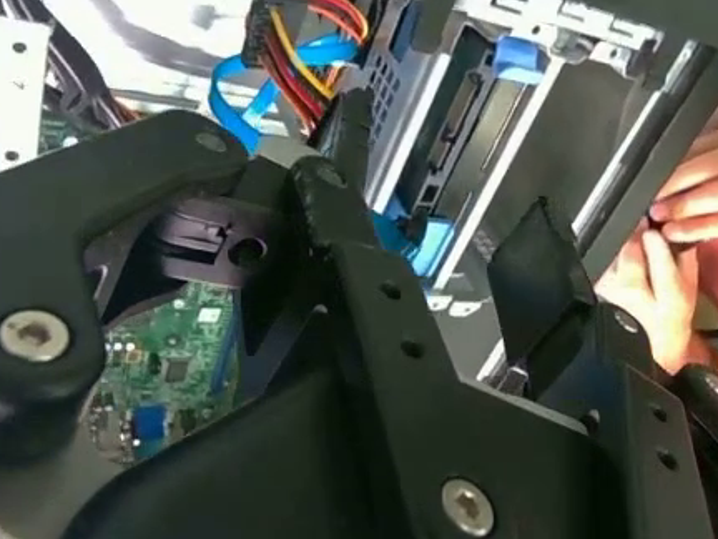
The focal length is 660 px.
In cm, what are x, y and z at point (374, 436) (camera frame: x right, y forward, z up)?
(0.2, 7.0, -1.7)

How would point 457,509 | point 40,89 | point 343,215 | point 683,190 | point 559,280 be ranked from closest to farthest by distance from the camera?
point 457,509 < point 343,215 < point 559,280 < point 40,89 < point 683,190

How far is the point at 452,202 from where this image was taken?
0.818ft

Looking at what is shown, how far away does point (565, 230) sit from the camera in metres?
0.145

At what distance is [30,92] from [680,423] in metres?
0.160

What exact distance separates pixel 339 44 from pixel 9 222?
195mm

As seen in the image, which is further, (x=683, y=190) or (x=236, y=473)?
(x=683, y=190)

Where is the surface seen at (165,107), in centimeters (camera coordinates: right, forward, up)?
(-10.3, 35.1, 8.6)

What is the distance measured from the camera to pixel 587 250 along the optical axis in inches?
10.42

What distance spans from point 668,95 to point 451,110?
0.263 ft

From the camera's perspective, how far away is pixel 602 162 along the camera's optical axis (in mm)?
251

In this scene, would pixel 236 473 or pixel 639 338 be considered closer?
pixel 236 473

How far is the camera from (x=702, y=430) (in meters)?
0.106

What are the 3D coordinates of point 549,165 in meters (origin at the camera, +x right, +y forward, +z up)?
(0.089, 0.301, 0.048)

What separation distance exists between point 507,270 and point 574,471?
7.2 cm

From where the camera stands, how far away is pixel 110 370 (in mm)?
448

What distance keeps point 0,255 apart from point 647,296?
0.539 meters

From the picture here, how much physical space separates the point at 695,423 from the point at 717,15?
0.157 metres

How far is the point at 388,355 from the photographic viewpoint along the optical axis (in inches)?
3.05

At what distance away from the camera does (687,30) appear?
203mm

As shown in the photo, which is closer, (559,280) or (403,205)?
(559,280)

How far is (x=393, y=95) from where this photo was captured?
9.58 inches

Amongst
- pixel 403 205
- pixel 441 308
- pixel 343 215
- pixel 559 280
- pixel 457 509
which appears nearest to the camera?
pixel 457 509
